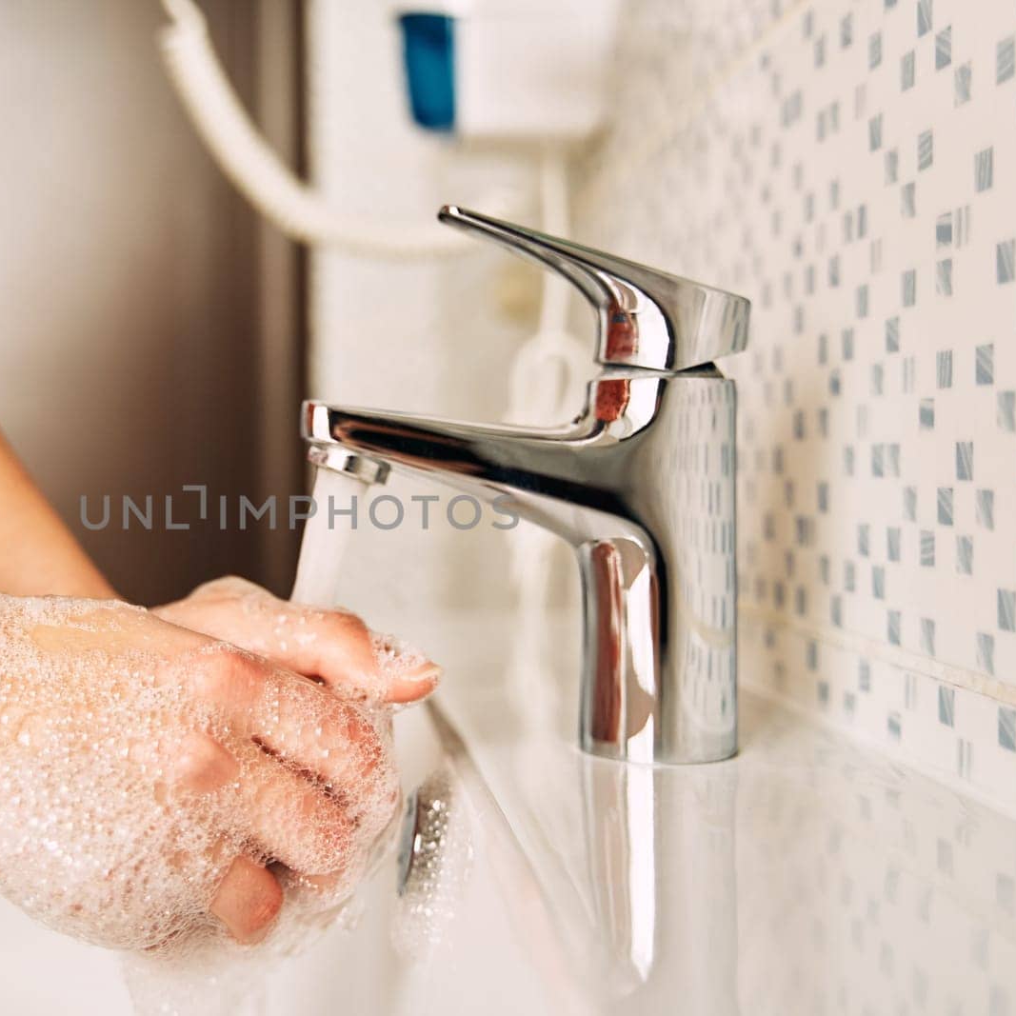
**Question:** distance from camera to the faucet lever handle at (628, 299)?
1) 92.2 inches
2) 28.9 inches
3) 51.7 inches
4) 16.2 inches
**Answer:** 4) 16.2 inches

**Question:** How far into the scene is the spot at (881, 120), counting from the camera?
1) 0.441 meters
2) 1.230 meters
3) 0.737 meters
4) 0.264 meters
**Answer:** 1) 0.441 meters

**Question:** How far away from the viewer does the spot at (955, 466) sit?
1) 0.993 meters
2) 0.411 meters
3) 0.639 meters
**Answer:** 2) 0.411 meters

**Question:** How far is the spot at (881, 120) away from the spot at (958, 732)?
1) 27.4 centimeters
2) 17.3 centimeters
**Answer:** 2) 17.3 centimeters

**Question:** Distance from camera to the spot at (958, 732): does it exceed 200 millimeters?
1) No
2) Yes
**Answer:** 2) Yes

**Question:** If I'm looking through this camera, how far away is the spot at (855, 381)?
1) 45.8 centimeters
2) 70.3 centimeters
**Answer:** 1) 45.8 centimeters

